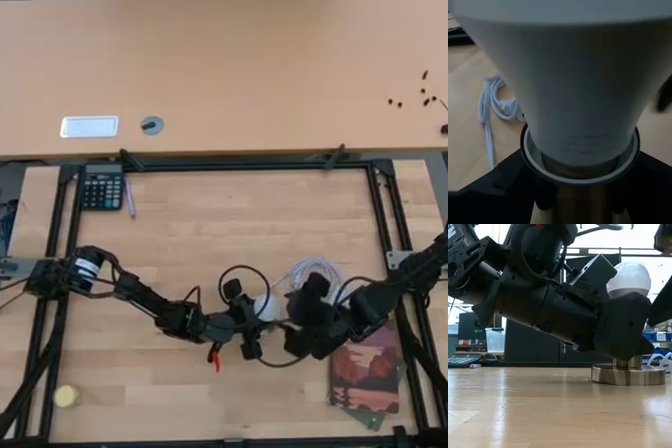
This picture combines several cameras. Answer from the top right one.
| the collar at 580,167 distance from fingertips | 4 cm |
